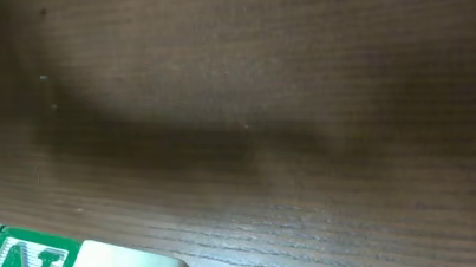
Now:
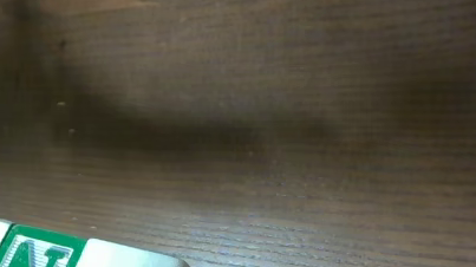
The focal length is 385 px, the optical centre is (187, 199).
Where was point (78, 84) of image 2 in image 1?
[60, 56]
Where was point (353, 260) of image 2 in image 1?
[358, 241]
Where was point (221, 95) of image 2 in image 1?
[213, 63]
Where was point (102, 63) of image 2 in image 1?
[84, 32]
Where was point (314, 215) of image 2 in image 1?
[316, 193]
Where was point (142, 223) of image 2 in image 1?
[130, 205]
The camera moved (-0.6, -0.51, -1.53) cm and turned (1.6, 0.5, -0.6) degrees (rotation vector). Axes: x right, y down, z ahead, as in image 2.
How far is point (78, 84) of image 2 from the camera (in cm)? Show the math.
In image 1: (60, 56)
Lens distortion: small
Without the rotation = (60, 56) rotated by (-1.6, -0.5, 0.6) degrees = (59, 66)
Shift in x = 59 - 78 = -19 px
Pixels from centre = 59 - 187 = -128 px
Depth = (focal length * move right - pixels from centre * move ahead) / shift = (385 * (-0.6) - (-128) * (-1.53)) / (-19) = (-231 - 195.84) / (-19) = -426.84 / (-19) = 22.5 cm
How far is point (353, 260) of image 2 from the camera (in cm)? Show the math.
In image 1: (358, 241)
Lens distortion: small
Without the rotation = (358, 241) rotated by (-1.6, -0.5, 0.6) degrees = (354, 254)
Shift in y = 254 - 260 = -6 px, too small to triangulate
Estimated depth ≈ 17.4 cm
